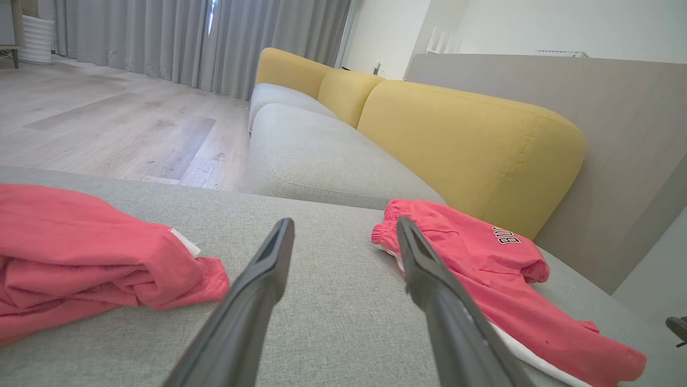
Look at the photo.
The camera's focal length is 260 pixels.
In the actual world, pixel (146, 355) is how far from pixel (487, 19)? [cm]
209.8 cm
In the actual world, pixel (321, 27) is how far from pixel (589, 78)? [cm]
312.7 cm
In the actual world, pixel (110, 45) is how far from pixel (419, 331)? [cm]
394.9 cm
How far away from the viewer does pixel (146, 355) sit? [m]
0.153 m
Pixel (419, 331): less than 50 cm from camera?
yes
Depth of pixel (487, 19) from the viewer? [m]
1.544 m
